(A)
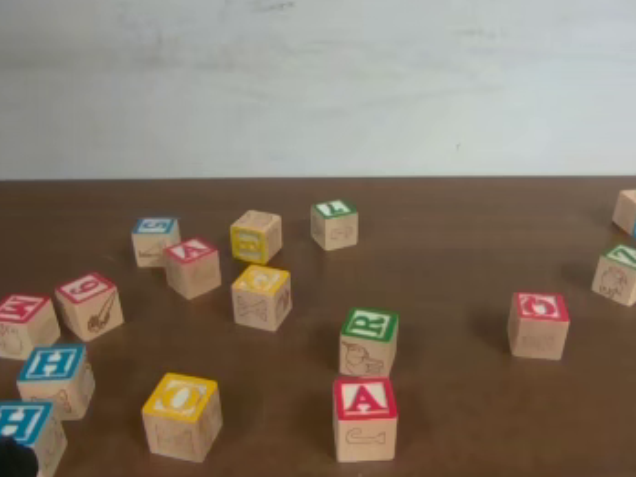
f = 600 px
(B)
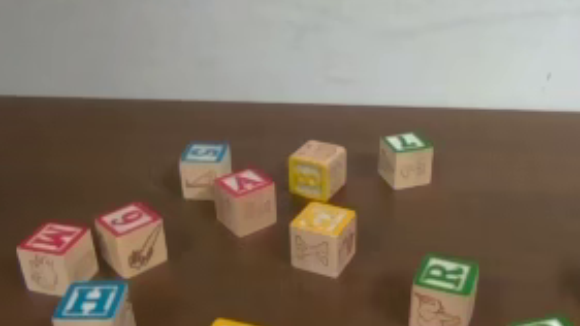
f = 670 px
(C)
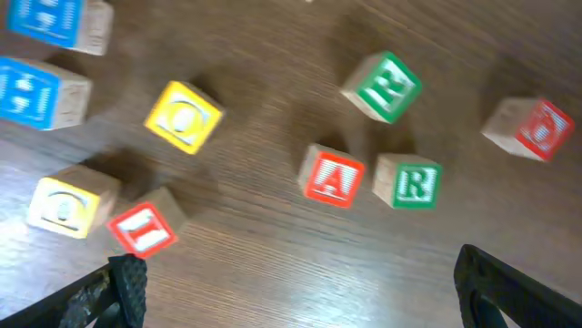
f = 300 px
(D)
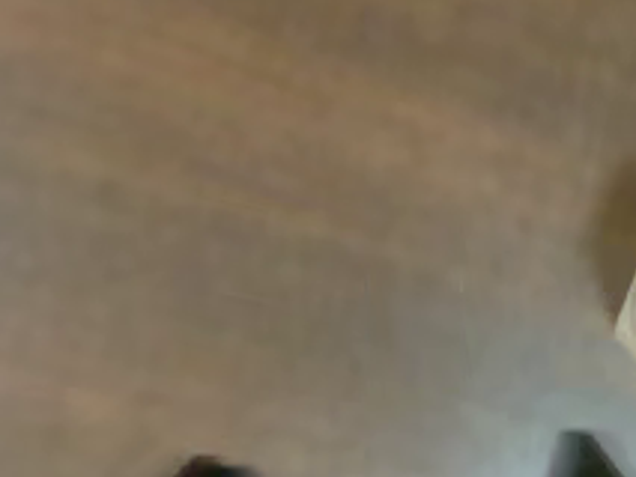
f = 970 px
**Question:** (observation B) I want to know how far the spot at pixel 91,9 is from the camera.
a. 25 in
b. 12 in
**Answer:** a. 25 in

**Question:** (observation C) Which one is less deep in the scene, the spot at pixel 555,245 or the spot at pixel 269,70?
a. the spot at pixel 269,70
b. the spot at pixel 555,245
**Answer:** a. the spot at pixel 269,70

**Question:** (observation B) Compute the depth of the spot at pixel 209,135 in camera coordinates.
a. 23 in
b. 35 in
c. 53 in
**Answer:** a. 23 in

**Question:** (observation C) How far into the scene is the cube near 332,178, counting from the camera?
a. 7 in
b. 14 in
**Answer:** a. 7 in

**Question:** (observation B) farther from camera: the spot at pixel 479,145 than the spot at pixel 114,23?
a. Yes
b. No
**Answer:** b. No

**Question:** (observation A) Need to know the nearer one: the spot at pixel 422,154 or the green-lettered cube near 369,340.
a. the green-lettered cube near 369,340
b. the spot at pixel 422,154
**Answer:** a. the green-lettered cube near 369,340

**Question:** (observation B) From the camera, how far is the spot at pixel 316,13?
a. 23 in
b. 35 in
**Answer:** a. 23 in

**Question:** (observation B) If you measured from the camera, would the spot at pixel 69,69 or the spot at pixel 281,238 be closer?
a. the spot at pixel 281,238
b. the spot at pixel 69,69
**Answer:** a. the spot at pixel 281,238

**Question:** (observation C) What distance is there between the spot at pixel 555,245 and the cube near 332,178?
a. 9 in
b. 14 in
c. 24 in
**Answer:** a. 9 in

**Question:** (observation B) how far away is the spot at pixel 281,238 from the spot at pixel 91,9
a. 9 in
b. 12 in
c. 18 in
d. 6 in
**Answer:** b. 12 in

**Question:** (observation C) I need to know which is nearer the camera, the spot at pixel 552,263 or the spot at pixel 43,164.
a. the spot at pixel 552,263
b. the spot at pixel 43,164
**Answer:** b. the spot at pixel 43,164

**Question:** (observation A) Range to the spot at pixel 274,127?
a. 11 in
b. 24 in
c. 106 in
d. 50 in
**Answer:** b. 24 in

